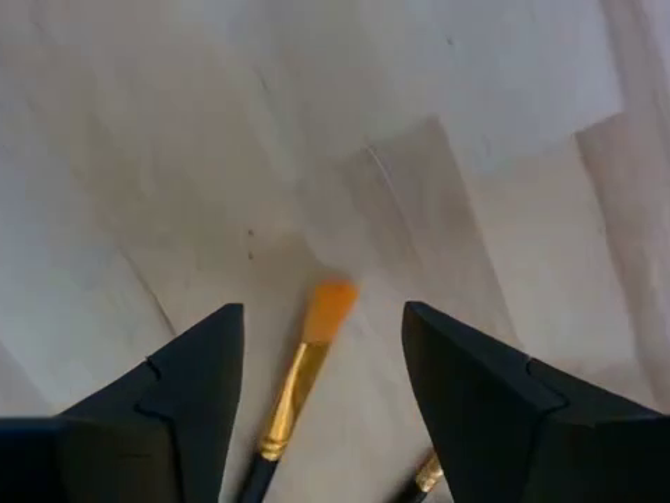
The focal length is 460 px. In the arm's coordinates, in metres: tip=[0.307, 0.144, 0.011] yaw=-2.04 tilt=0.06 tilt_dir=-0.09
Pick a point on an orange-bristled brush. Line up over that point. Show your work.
Orange-bristled brush: pixel (296, 384)
Spot straight below the gripper: (330, 296)
Error right in the image ≈ -0.009 m
Error up in the image ≈ -0.027 m
Image right, in the arm's axes = (cos(yaw), sin(yaw)) = (cos(-2.04), sin(-2.04)) = (-0.452, -0.892)
Image up, in the arm's axes = (-sin(yaw), cos(yaw)) = (0.892, -0.452)
Move = error right * image right + error up * image up = -0.009 * (-0.452, -0.892) + (-0.027) * (0.892, -0.452) = (-0.020, 0.020) m
New position = tip + move = (0.307, 0.144) + (-0.020, 0.020) = (0.287, 0.164) m
Distance to move = sqrt((-0.020)^2 + 0.020^2) = 0.028 m
Lined up before moving (within 0.02 m)? 0.028 >= 0.02, so no
